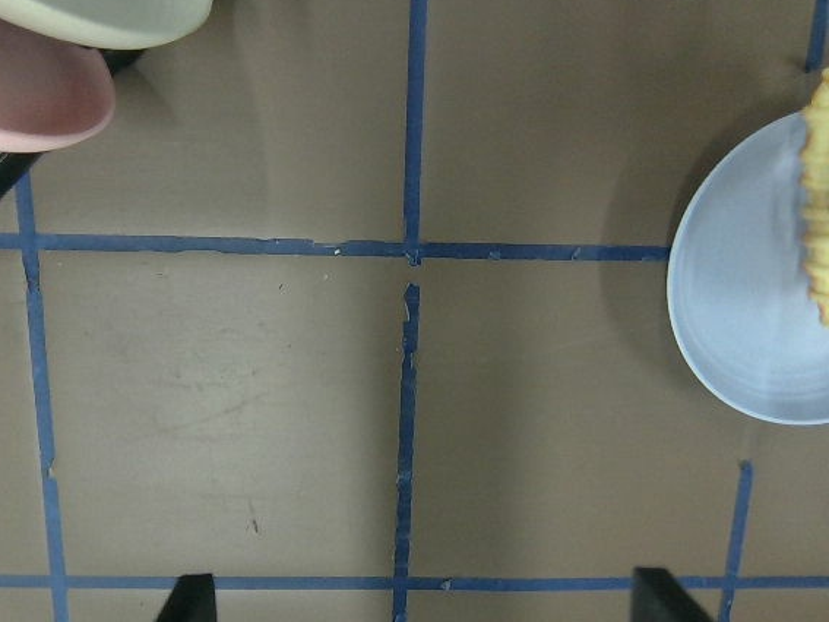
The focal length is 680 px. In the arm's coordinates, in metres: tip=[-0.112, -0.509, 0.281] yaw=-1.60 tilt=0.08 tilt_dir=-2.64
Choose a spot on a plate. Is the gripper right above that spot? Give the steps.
Plate: pixel (752, 340)
Where the gripper would land: (369, 352)
Gap right in the image ≈ 0.253 m
Gap up in the image ≈ 0.002 m
Image right, in the arm's axes = (cos(yaw), sin(yaw)) = (cos(-1.60), sin(-1.60)) = (-0.029, -1.000)
Image up, in the arm's axes = (-sin(yaw), cos(yaw)) = (1.000, -0.029)
Move = gap right × image right + gap up × image up = 0.253 × (-0.029, -1.000) + 0.002 × (1.000, -0.029) = (-0.005, -0.253) m
Target = tip + move = (-0.112, -0.509) + (-0.005, -0.253) = (-0.117, -0.762) m
Distance to move = √((-0.005)² + (-0.253)²) = 0.253 m
Lined up (within 0.02 m)? 0.253 ≥ 0.02, so no
